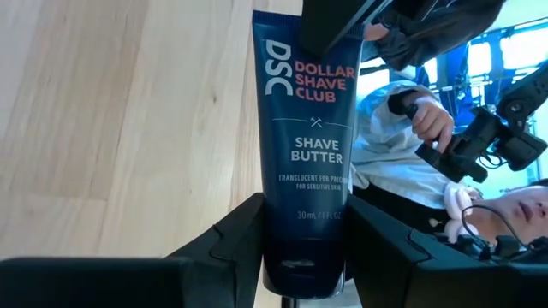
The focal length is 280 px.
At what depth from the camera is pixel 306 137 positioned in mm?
90

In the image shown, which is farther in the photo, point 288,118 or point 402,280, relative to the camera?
point 288,118

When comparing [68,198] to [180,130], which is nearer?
[68,198]

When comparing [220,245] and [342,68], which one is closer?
[220,245]

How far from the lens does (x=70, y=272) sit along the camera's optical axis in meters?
0.035

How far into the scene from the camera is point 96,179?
148 millimetres

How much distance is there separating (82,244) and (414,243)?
15.4 cm

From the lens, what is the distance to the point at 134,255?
163 mm

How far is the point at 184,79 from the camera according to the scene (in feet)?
0.655

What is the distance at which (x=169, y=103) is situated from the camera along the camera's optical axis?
0.618 ft

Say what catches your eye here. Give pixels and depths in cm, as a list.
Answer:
- dark navy tube [304, 154]: 8.9 cm

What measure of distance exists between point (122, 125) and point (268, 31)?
11.2cm

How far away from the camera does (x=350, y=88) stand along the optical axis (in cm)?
9.3

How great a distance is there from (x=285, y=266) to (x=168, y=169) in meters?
0.125

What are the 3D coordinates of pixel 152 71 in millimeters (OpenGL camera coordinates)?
(-80, 55, -179)

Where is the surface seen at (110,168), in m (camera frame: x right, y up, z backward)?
(-0.093, -0.006, -0.154)

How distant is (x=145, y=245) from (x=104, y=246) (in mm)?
24

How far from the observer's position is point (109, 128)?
15.5 cm
